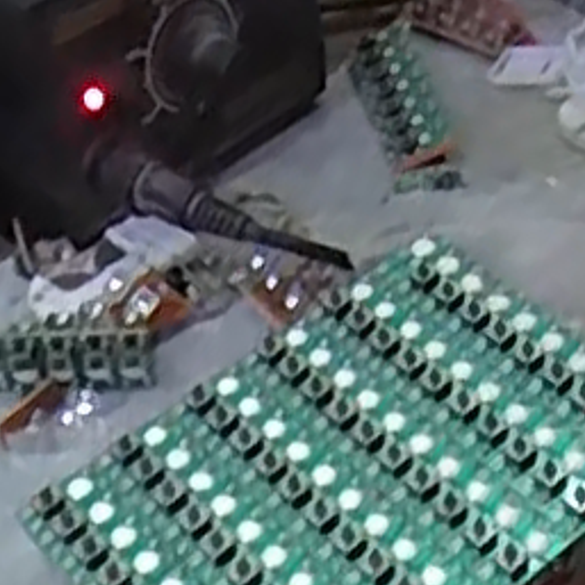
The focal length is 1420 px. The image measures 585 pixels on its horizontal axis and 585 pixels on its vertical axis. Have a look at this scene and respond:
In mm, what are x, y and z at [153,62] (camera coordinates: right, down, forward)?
(-40, -67, 412)

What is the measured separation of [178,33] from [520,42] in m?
0.14

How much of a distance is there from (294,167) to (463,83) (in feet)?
0.23

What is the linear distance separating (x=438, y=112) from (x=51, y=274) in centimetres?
13.5

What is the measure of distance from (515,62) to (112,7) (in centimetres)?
15.7

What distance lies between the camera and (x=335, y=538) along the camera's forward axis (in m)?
0.32

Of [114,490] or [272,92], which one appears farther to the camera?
[272,92]

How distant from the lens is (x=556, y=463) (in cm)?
32.4

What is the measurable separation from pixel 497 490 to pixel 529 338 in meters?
0.04

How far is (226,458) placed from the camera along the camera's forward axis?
1.110ft

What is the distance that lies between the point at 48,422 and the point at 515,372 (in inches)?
4.72

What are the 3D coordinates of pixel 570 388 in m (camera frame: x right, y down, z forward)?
(0.066, 0.023, 0.338)

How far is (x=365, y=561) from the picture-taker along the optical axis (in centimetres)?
31.4

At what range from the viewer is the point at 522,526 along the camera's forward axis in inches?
12.39

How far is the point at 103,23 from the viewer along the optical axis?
0.39 m

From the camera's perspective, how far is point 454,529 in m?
0.32

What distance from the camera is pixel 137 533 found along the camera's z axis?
0.33 meters

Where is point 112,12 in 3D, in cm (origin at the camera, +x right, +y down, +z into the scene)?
(-4.9, -7.7, 39.0)

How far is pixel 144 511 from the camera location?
331mm
